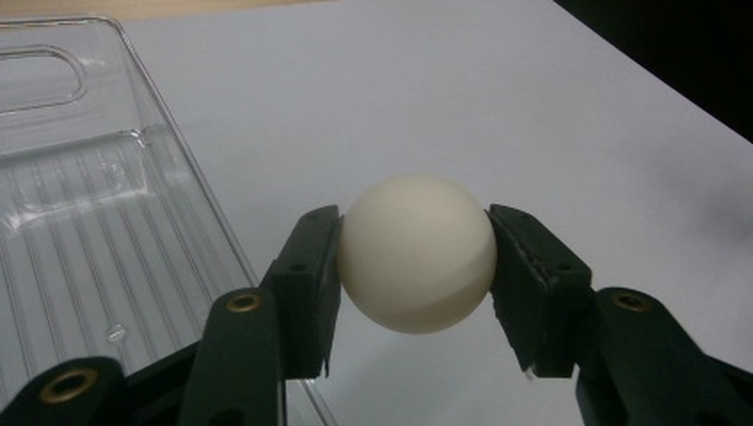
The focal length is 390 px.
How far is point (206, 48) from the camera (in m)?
0.301
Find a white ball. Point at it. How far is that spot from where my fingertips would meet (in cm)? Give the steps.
Where the fingertips would meet: at (409, 238), depth: about 11.4 cm
White ball: at (416, 252), depth: about 7.1 cm
Forward = object depth - fingertip depth = 7.1 - 11.4 = -4.3 cm
Right of the fingertips: about -0.2 cm
Down from the fingertips: about 0.0 cm
Straight-line distance = sqrt(forward^2 + right^2 + down^2) = sqrt((-4.3)^2 + (-0.2)^2 + 0.0^2) = 4.3 cm
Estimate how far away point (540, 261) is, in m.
0.065
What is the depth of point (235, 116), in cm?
27.0
